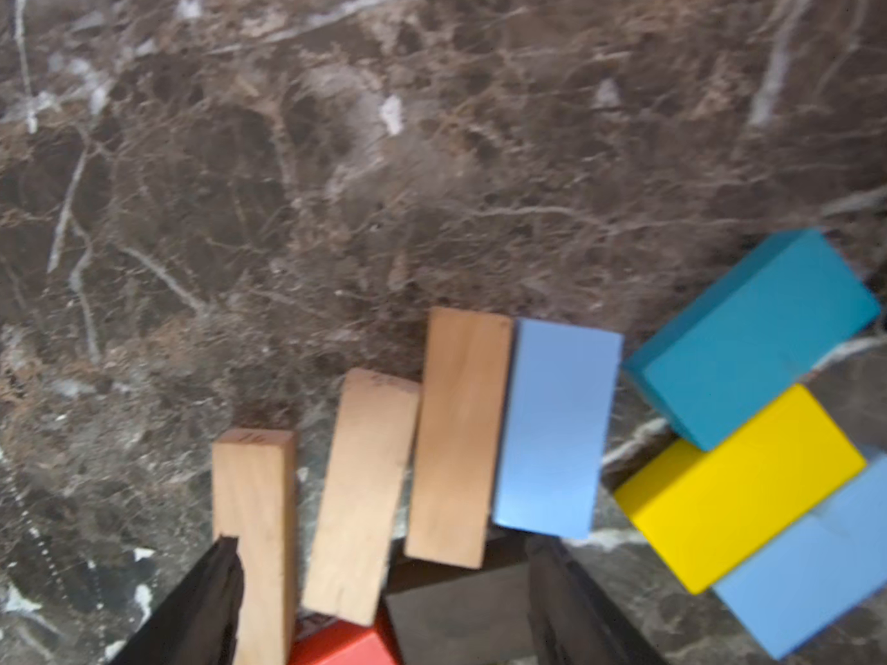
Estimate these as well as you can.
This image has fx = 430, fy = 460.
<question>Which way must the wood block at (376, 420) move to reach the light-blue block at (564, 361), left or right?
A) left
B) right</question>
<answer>B) right</answer>
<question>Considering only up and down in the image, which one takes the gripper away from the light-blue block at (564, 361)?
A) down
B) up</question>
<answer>A) down</answer>
